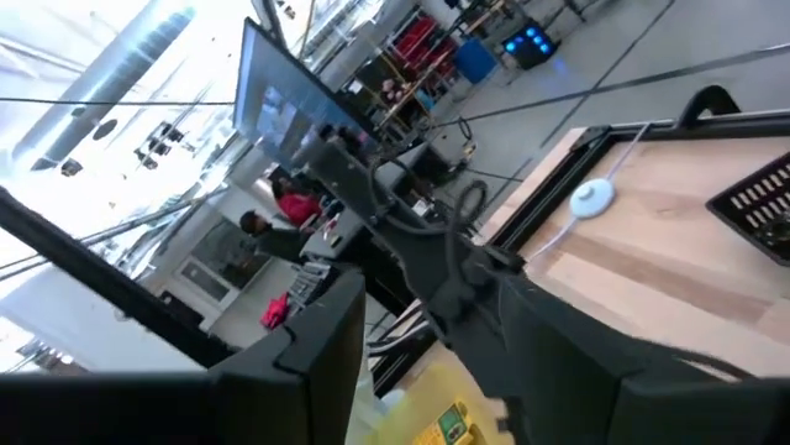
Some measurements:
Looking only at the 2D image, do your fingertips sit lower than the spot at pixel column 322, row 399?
no
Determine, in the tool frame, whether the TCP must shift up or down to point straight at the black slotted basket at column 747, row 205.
down
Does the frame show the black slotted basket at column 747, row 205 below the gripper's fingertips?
no
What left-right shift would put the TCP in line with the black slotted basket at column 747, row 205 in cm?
right 33 cm
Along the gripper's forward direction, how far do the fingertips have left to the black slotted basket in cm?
roughly 27 cm
